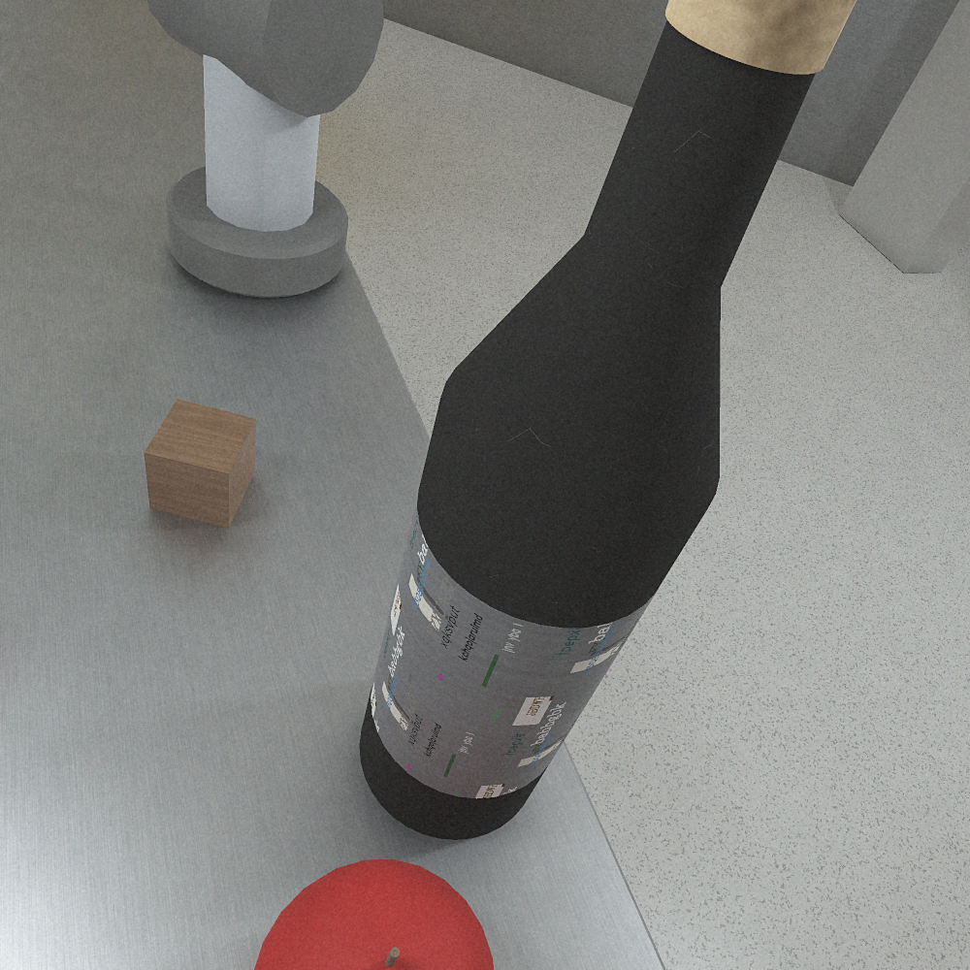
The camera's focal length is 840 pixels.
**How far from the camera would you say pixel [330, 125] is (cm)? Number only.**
214

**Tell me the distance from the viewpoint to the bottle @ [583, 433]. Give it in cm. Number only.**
18

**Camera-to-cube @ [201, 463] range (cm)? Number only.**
38

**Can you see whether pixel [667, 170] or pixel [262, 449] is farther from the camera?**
pixel [262, 449]

